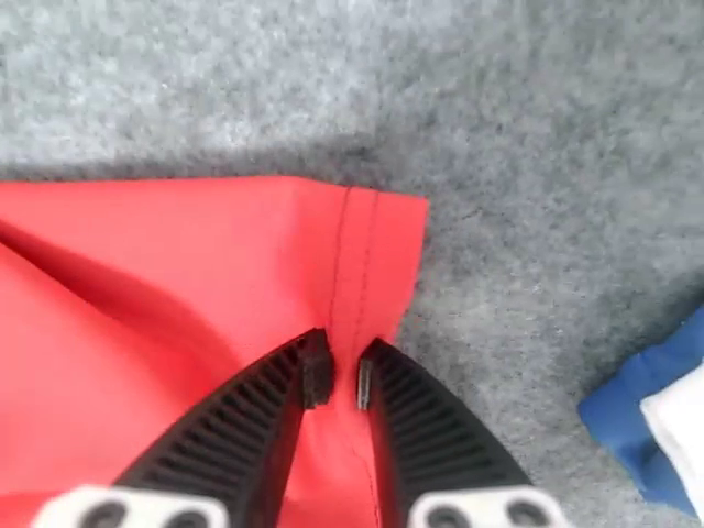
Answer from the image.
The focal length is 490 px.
**Question:** Tell me the distance between the camera and point [292, 351]. Use a full sentence.
**Answer:** The picture puts point [292, 351] at a depth of 120 mm.

**Question:** The red shirt at [166, 298] from point [634, 367], distance? Use a full sentence.
**Answer:** The red shirt at [166, 298] and point [634, 367] are 130 mm apart.

**Question:** For the log: distance between point [112, 135] and point [63, 334]? Use a full sentence.
**Answer:** Point [63, 334] lies at a distance from point [112, 135] of about 55 mm.

**Question:** how far is it point [77, 279] to point [450, 34]
Use a full sentence.
**Answer:** The direct distance between point [77, 279] and point [450, 34] works out to 114 mm.

**Question:** What's the depth of the red shirt at [166, 298] in this frame? Use a full sentence.
**Answer:** The estimated depth of the red shirt at [166, 298] from the camera is 134 mm.

